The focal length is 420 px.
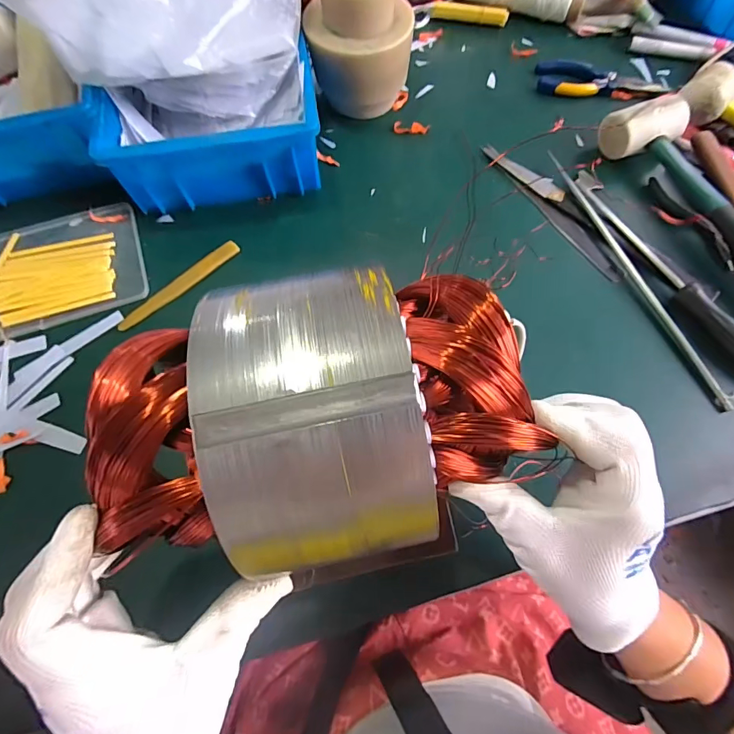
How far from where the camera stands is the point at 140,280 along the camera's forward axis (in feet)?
1.35

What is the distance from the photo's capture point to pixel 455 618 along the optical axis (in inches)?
17.98

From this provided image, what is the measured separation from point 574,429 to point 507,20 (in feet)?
1.98

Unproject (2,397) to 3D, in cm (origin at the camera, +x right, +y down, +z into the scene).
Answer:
(-30.9, 2.4, 37.5)

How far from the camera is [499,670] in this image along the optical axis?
0.41 m

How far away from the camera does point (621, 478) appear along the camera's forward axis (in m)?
0.18

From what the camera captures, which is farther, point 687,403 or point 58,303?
point 58,303

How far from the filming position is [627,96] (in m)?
0.47

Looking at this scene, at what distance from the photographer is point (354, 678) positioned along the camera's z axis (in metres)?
0.42

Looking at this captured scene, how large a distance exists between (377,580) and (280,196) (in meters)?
0.38

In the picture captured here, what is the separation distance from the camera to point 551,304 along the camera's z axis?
1.274 ft

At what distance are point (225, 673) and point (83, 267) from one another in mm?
369

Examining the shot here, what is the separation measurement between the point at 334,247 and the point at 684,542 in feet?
3.48

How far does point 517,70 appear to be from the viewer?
49.6 cm

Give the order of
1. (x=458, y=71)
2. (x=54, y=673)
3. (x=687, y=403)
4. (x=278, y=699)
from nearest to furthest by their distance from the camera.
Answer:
(x=54, y=673), (x=687, y=403), (x=278, y=699), (x=458, y=71)

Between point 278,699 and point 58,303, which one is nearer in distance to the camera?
point 58,303

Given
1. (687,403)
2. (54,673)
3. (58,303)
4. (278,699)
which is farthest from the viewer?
(278,699)

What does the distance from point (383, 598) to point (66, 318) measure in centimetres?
36.6

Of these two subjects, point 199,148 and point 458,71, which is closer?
point 199,148

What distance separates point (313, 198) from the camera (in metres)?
0.44

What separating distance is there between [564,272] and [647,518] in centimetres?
26.7

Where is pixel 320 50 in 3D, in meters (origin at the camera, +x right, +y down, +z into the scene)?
(-0.046, -0.320, 0.409)

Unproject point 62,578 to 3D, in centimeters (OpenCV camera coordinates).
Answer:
(-12.1, 8.4, 17.9)
